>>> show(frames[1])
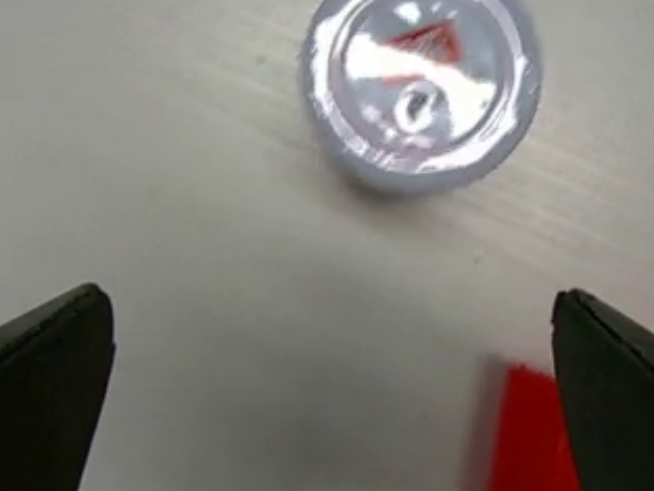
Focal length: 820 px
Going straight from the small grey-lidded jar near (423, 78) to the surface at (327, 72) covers 2.4 cm.
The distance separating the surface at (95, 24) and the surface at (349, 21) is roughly 13.6 cm.
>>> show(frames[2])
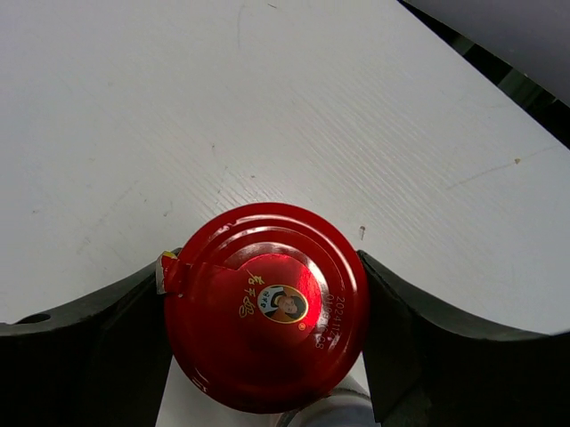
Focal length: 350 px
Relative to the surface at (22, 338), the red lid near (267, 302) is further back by 5.0 cm.
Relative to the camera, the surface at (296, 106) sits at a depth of 26.8 cm.
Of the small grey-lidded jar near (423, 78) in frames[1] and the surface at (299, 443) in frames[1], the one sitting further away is the surface at (299, 443) in frames[1].
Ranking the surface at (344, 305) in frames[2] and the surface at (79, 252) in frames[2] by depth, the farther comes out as the surface at (79, 252) in frames[2].
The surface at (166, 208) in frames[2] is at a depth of 24.7 cm.
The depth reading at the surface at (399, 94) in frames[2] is 27.7 cm.
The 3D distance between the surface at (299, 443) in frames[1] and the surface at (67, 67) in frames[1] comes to 16.2 cm.
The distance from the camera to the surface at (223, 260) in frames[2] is 10.8 cm.
